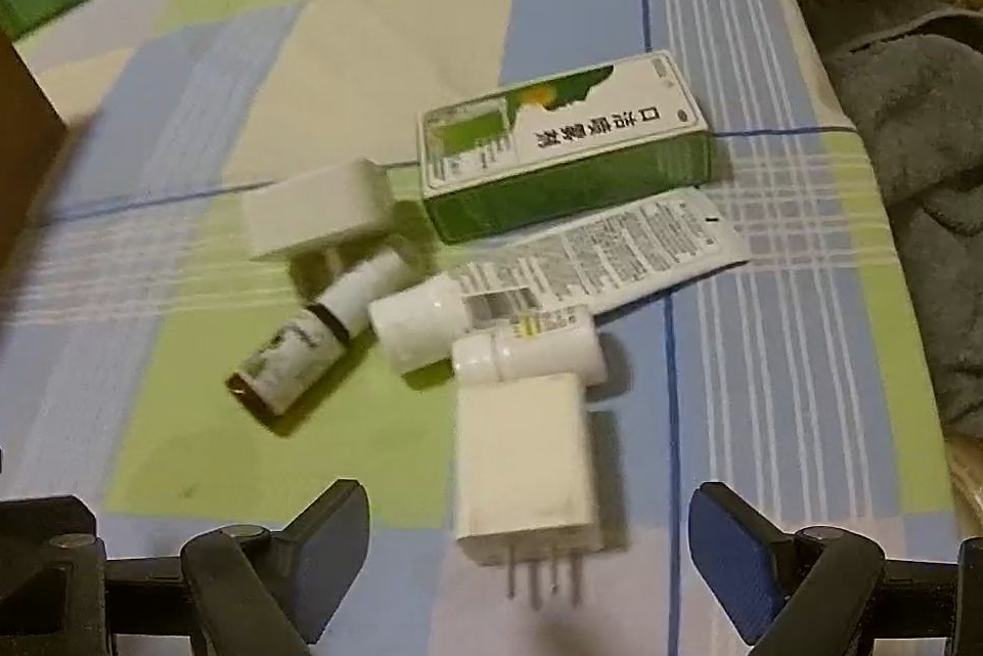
**What is the depth value of the grey towel, in millimeters? Tell me briefly.**
Depth: 553 mm.

**I need the length of the green-and-white box @ <612, 133>. (in millimeters) Tell me briefly.**
Roughly 115 mm at its longest.

**How far does the green-and-white box @ <612, 133> lie from the point of view of this shot, in millimeters? Tell me briefly.**
Its depth is about 292 mm.

**How distant is the grey towel @ <976, 166> from the green-and-white box @ <612, 133>, in millimeters? Tell me briefly.**
About 432 mm apart.

